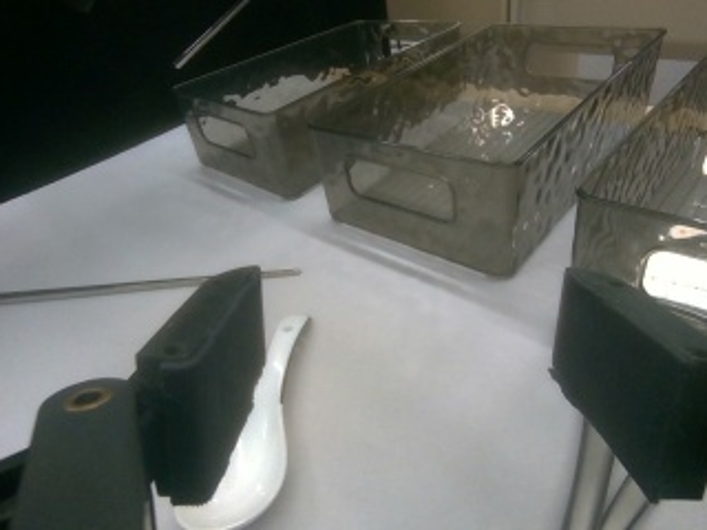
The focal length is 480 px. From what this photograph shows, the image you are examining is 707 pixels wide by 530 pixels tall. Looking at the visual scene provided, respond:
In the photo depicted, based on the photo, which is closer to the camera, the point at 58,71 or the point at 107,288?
the point at 107,288

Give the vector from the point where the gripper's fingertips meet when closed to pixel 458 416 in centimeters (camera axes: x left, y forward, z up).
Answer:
(-3.7, 11.0, -6.4)

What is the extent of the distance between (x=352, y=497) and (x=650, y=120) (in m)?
0.25

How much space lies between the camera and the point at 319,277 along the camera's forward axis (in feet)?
1.05

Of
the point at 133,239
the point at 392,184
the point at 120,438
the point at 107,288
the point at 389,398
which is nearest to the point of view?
the point at 120,438

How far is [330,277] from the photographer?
0.32 m

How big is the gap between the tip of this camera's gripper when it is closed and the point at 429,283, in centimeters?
18.8

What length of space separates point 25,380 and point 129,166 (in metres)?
0.29

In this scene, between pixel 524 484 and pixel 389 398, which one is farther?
pixel 389 398

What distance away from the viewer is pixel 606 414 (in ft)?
0.27

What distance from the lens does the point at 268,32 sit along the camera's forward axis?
1.03 meters

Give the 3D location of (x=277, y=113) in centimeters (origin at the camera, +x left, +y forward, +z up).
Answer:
(5.7, 36.3, 11.4)

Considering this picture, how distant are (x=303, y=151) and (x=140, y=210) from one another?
6.54 inches

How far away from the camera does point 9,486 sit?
2.44 inches

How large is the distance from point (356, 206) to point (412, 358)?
12.9cm

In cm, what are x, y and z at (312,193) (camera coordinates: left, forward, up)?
(3.4, 41.0, 6.1)

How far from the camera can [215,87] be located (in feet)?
1.56

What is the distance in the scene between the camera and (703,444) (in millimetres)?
67

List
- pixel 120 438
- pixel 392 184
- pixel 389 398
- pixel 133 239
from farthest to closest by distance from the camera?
pixel 133 239 → pixel 392 184 → pixel 389 398 → pixel 120 438

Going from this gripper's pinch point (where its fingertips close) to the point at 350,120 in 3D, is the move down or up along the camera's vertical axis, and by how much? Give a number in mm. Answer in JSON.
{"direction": "up", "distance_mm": 114}

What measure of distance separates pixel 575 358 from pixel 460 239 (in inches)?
7.93

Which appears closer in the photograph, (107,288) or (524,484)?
(524,484)

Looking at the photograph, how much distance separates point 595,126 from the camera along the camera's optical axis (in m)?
0.31

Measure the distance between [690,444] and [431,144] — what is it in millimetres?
398

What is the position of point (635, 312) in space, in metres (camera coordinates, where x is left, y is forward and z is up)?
(-0.046, 0.077, -0.008)

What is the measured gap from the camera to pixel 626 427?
7.6 cm

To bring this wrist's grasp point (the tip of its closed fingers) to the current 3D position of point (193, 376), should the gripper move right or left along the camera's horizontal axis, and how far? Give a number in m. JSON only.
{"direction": "left", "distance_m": 0.034}
